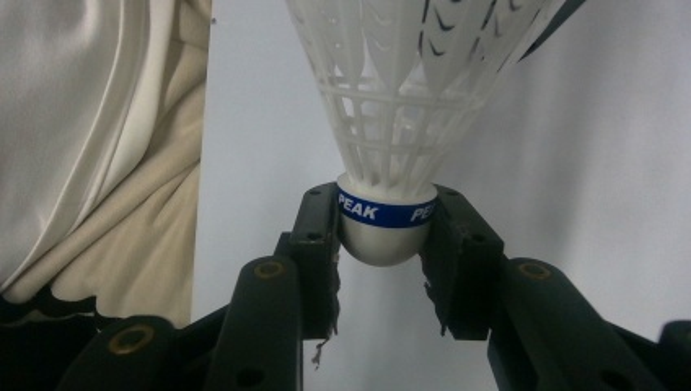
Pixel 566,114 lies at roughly 7 inches from the camera.
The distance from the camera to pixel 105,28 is 7 inches.
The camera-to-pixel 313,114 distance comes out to 7 inches.
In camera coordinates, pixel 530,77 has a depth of 7 inches.
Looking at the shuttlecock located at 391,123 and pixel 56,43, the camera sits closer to the shuttlecock located at 391,123.
